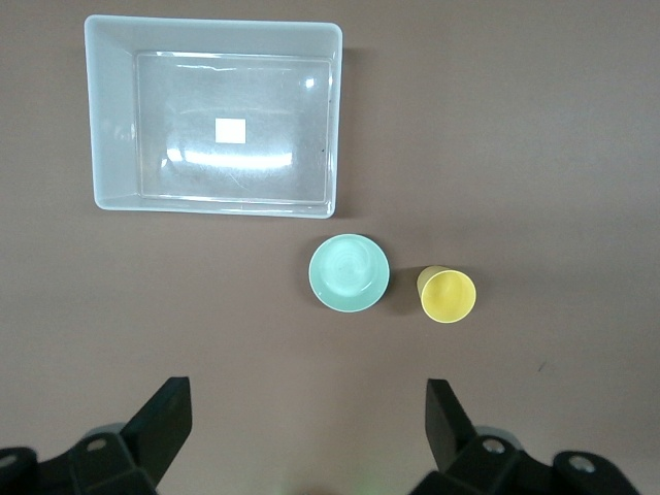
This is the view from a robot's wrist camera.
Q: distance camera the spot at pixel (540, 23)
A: 0.575 m.
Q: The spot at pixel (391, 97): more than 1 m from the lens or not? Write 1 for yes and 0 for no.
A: 0
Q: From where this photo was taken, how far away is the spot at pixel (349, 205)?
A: 0.622 m.
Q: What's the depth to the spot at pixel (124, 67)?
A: 0.570 m.
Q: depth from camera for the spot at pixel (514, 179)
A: 0.613 m.
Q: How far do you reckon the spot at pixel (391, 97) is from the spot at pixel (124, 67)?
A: 0.390 m.
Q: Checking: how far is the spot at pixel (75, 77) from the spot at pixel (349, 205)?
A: 0.452 m.
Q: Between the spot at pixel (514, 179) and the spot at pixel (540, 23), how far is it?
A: 0.226 m.
